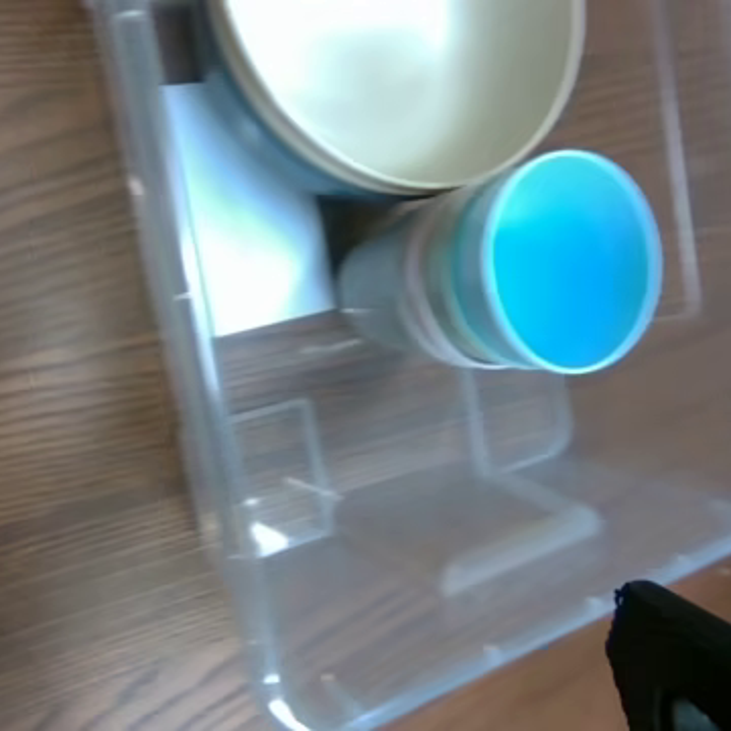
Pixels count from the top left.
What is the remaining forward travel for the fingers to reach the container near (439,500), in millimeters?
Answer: 243 millimeters
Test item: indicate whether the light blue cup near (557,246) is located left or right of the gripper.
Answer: right
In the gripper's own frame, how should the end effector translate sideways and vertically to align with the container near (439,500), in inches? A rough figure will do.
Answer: right: 3 inches and down: 7 inches
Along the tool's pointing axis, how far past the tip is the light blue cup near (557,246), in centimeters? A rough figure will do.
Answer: 16 centimeters
